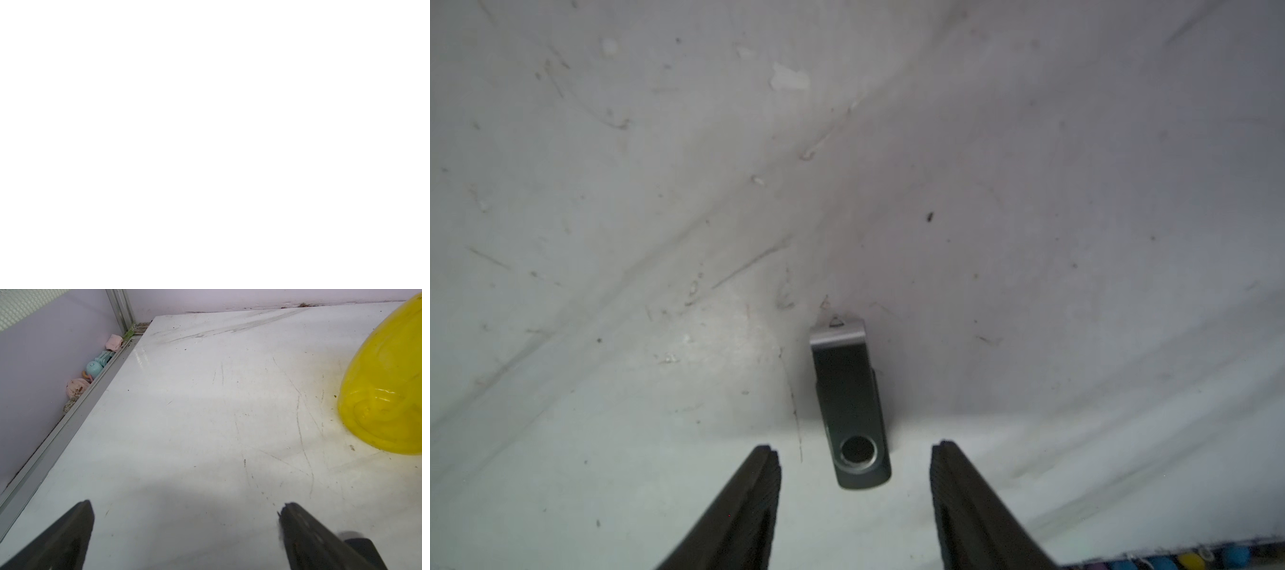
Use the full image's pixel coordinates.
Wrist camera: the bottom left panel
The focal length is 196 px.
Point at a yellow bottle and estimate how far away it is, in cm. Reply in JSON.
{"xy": [410, 375], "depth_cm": 13.2}
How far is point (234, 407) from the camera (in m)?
0.227
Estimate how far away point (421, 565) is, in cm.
12.1
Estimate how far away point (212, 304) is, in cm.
40.4
